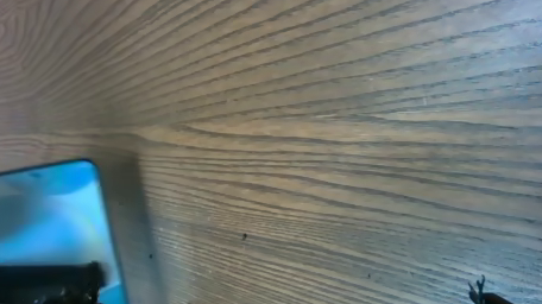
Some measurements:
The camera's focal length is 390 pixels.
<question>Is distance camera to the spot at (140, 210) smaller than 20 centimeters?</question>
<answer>No</answer>
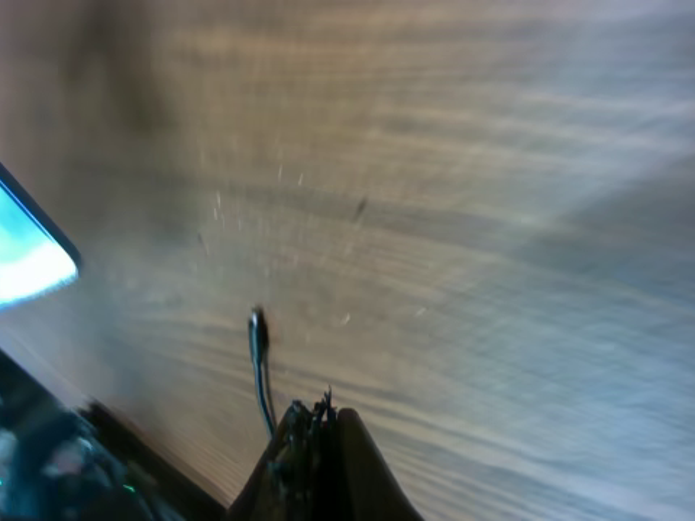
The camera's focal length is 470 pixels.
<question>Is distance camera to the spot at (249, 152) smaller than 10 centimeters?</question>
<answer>No</answer>
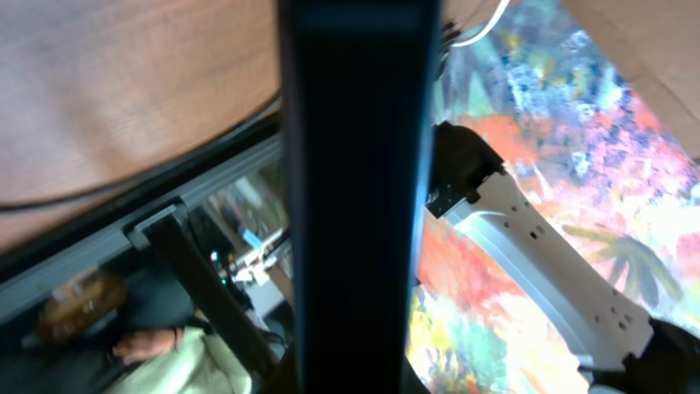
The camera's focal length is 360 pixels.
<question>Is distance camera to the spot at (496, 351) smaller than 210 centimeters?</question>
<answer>Yes</answer>
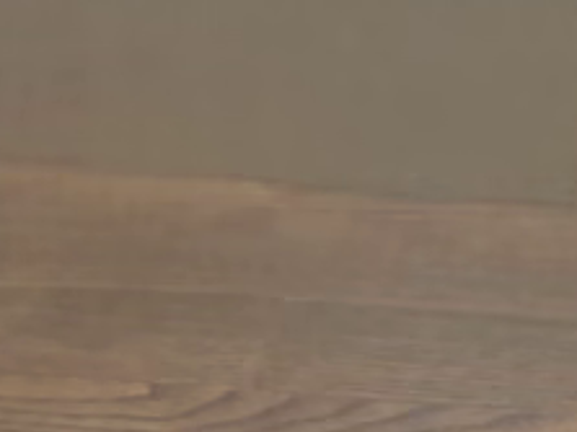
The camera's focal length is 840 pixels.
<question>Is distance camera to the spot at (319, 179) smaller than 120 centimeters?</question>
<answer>Yes</answer>
